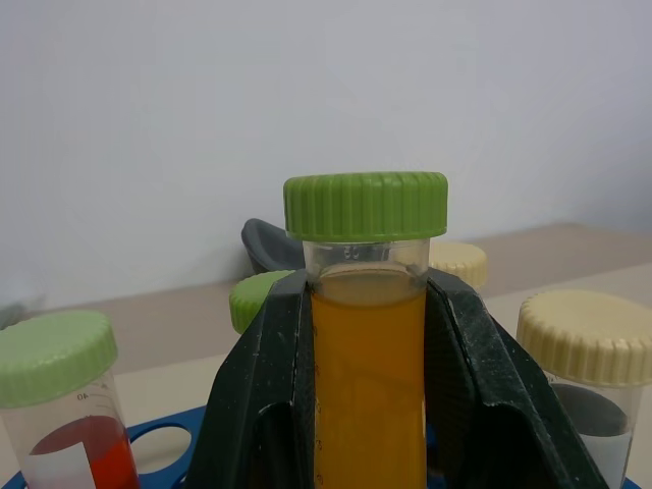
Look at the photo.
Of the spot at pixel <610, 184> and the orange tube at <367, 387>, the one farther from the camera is the spot at pixel <610, 184>.
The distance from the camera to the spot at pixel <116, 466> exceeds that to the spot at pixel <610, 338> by 2.8 centimeters.
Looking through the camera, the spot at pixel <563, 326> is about 11.1 centimeters away.
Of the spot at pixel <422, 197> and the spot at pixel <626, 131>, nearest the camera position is the spot at pixel <422, 197>.
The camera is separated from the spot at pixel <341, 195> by 6.8 centimeters.
